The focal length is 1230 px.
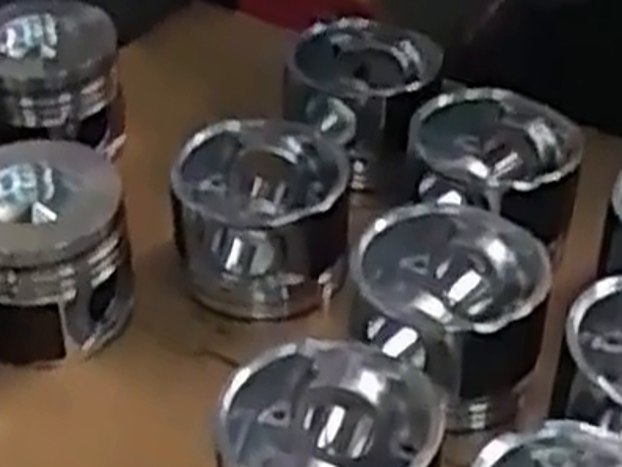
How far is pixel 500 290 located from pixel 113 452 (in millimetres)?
277

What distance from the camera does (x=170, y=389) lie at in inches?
31.13

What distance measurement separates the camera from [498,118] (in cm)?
83.6

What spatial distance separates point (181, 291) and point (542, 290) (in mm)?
261

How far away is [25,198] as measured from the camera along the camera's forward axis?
2.565 ft

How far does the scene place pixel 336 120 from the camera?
913 mm

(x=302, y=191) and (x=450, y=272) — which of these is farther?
(x=302, y=191)

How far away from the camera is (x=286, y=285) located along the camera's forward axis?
79.3 centimetres

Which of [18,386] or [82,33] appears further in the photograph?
[82,33]

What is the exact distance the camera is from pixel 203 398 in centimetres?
77.9

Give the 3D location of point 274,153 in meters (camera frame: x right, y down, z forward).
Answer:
(-0.025, -0.054, 0.828)

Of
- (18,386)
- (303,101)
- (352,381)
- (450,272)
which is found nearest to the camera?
(352,381)

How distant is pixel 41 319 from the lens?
2.481ft

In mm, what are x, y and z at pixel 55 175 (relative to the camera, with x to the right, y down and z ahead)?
(-164, -37, 783)

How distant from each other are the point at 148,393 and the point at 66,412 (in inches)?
2.59

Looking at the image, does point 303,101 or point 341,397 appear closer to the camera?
point 341,397

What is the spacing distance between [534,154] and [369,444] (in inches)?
10.64

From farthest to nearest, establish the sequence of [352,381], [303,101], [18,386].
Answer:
[303,101] → [18,386] → [352,381]

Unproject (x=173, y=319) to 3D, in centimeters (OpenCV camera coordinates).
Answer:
(-9.6, 6.0, 85.3)

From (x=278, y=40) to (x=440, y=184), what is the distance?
303 mm

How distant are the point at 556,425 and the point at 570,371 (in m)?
0.041

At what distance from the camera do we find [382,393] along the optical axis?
658 mm

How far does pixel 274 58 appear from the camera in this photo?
1038 mm
